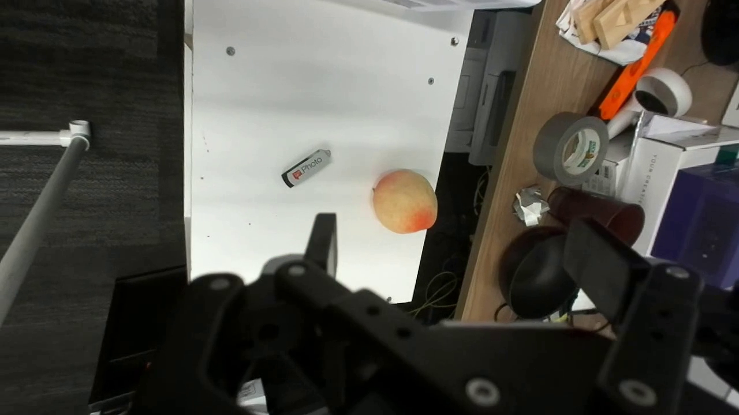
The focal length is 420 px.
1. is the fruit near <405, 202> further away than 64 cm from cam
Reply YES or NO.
NO
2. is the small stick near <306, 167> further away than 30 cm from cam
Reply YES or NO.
YES
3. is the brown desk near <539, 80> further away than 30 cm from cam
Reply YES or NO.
YES
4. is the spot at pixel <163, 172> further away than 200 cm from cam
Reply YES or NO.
NO
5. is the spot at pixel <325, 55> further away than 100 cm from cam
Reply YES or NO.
NO
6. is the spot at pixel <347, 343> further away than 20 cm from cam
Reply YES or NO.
NO
